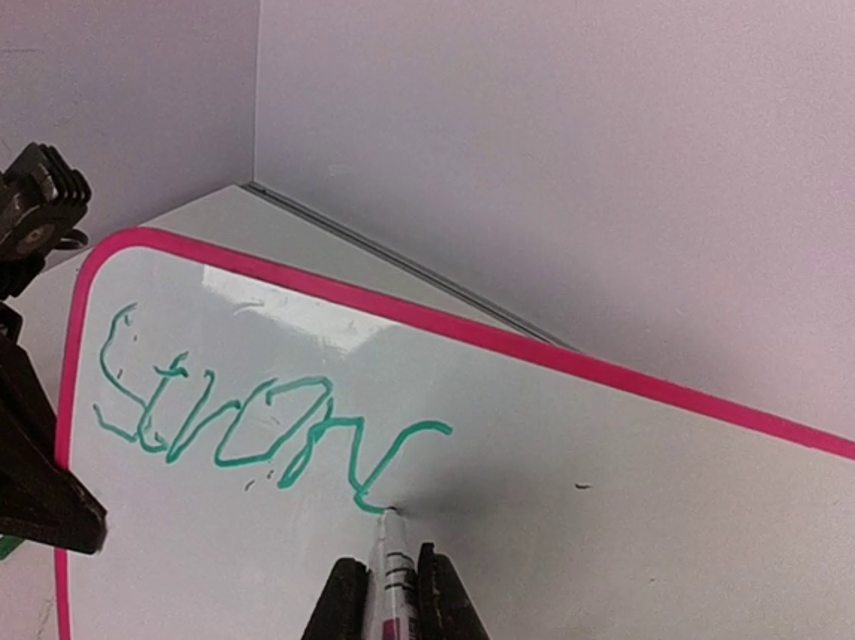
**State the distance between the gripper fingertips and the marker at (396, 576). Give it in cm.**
1.5 cm in a straight line.

